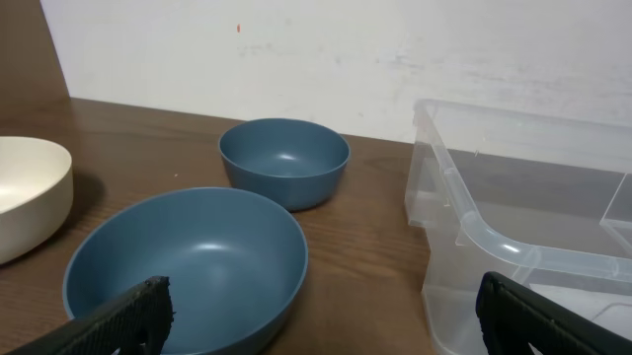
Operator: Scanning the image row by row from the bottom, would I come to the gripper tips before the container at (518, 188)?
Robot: yes
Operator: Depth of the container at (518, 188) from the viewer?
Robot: 17.1 inches
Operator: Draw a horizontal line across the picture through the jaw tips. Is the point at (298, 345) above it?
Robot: no
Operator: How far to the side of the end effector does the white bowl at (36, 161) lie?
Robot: 12.2 inches left
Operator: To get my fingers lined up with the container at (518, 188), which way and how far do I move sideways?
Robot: 10.8 inches right
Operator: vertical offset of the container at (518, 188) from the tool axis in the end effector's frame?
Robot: 5.2 inches down
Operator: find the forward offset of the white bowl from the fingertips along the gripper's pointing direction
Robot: 9.8 inches
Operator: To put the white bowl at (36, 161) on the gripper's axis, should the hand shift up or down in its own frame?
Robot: down
